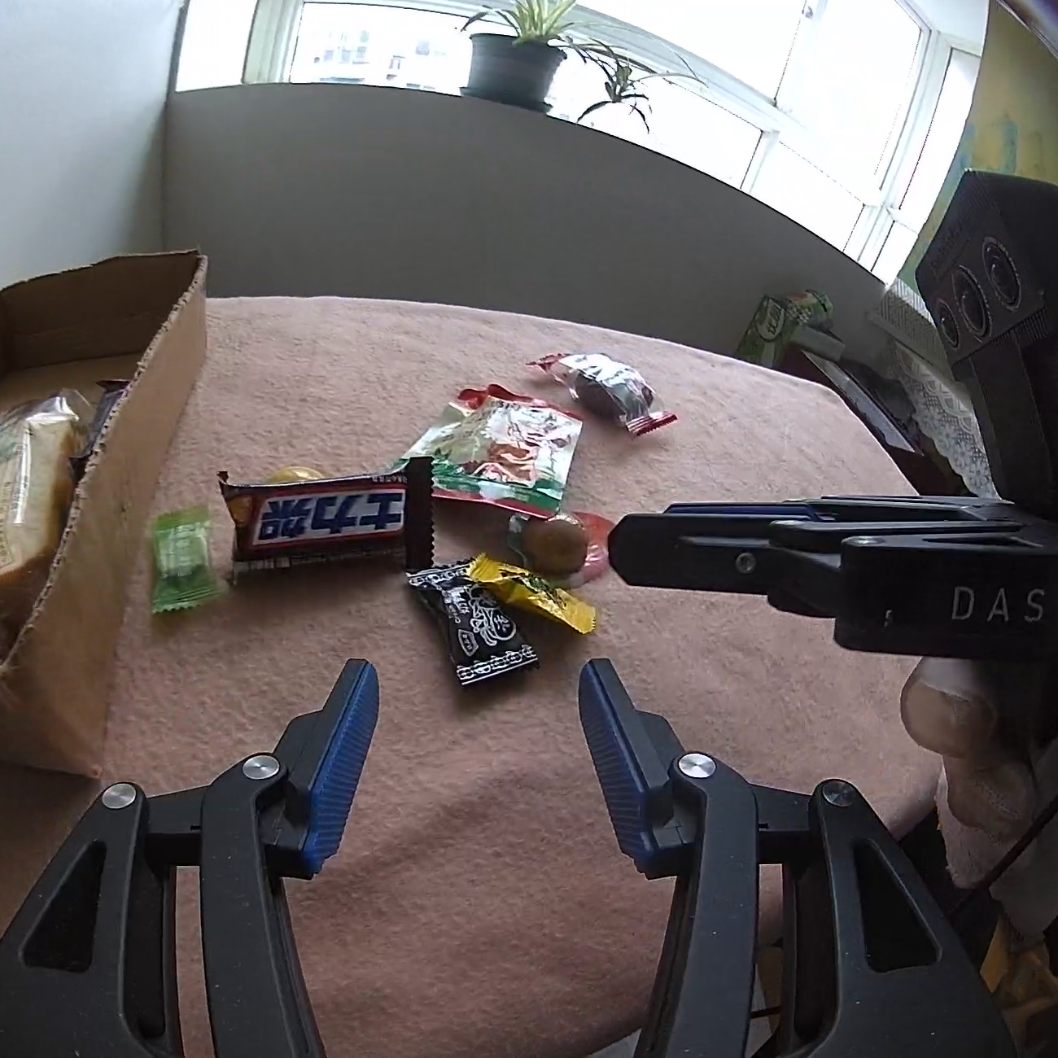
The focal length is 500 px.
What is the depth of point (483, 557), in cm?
18.2
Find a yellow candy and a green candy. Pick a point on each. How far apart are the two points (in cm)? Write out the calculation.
Yellow candy: pixel (536, 589), depth ~ 16.8 cm
Green candy: pixel (184, 558), depth ~ 15.3 cm
Offset across the image ~ 12.2 cm
Depth offset = 16.8 - 15.3 = 1.5 cm
Total distance = sqrt(offset across the image**2 + depth offset**2) = sqrt(12.2**2 + 1.5**2) = 12.3 cm
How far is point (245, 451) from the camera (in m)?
0.204
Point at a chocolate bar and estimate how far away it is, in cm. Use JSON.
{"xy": [325, 521], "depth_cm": 16.0}
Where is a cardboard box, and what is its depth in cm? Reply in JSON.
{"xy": [162, 391], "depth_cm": 16.5}
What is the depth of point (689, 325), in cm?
86.3
